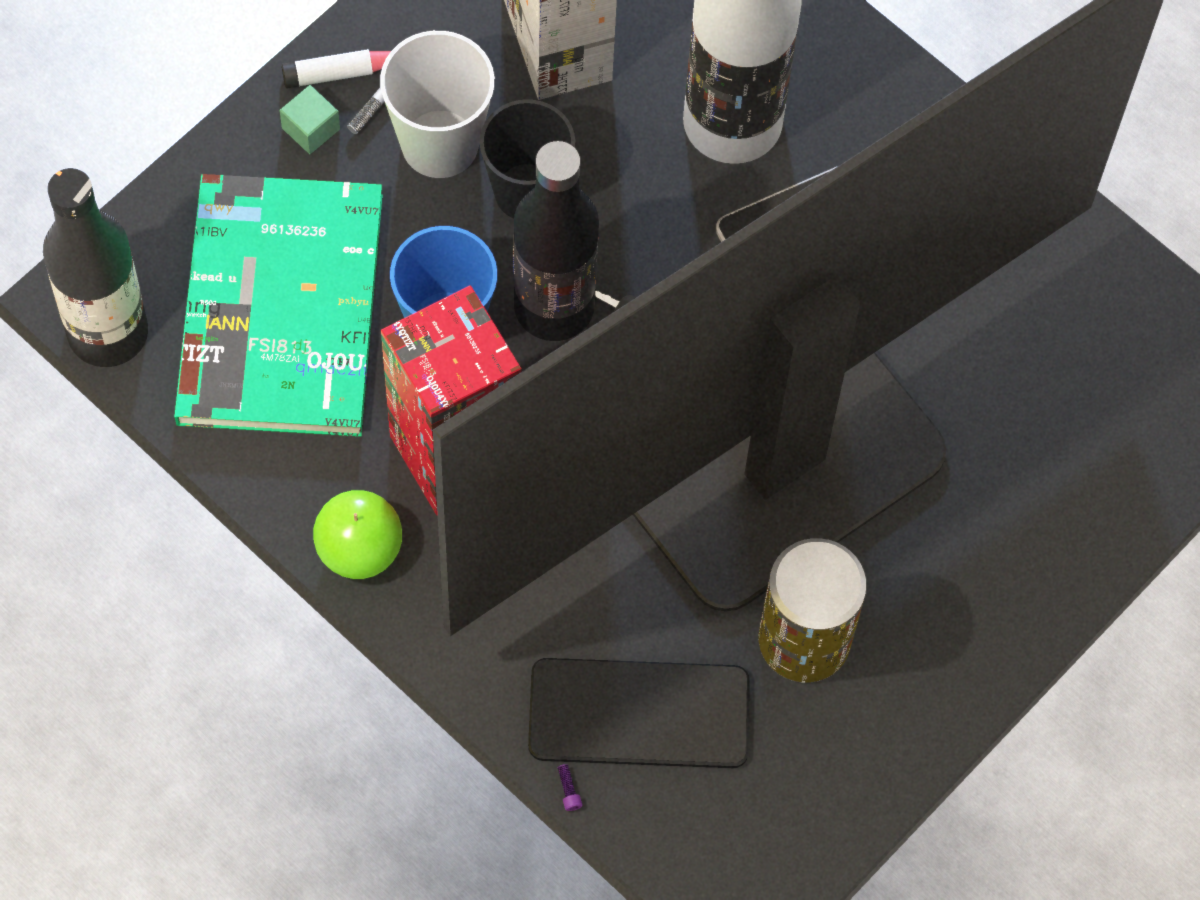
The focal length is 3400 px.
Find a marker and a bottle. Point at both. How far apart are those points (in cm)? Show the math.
Marker: pixel (332, 67), depth ≈ 257.4 cm
Bottle: pixel (555, 249), depth ≈ 237.6 cm
Gap in the image plane ≈ 22.7 cm
Depth gap = 257.4 − 237.6 = 19.8 cm
Total distance = √(gap in the image plane² + depth gap²) = √(22.7² + 19.8²) = 30.1 cm
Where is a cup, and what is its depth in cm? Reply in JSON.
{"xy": [519, 147], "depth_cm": 254.2}
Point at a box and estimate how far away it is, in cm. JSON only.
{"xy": [439, 374], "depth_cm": 229.4}
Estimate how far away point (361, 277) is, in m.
2.51
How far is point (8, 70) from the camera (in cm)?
358.8
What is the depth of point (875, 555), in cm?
245.3
